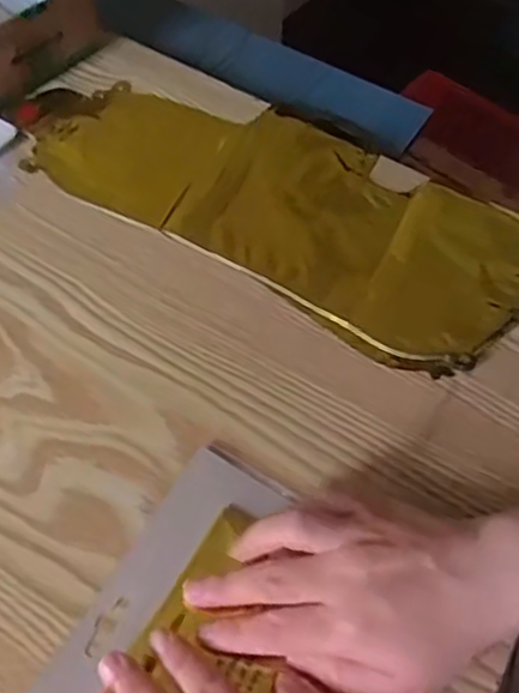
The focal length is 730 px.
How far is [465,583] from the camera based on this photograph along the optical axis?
36.1 centimetres

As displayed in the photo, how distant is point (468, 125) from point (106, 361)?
2.565 feet

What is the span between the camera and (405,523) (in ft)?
1.266

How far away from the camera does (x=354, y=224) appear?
0.533 meters

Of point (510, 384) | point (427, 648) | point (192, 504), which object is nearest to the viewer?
point (427, 648)

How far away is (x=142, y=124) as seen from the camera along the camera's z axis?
0.575 m

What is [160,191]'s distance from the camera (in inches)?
21.40

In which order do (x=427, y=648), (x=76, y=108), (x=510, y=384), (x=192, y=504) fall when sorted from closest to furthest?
(x=427, y=648) → (x=192, y=504) → (x=510, y=384) → (x=76, y=108)

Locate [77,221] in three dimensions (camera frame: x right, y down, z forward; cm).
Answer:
(-13.0, -9.1, 52.7)

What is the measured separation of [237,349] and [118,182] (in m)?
0.168

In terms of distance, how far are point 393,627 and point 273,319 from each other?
0.663 ft

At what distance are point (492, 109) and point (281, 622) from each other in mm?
886

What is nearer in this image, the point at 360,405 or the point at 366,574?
the point at 366,574

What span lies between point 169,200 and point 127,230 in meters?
0.041

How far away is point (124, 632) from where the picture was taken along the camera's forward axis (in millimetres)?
390

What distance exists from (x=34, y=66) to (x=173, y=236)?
20.4cm

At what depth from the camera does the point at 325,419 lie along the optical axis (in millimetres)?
453

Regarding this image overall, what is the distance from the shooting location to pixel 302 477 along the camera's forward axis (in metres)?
0.432

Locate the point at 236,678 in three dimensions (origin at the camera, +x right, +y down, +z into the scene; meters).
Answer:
(-0.009, 0.150, 0.376)

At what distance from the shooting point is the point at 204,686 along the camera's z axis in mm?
361

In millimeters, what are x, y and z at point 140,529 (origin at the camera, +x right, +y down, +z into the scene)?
(-61, 93, 415)
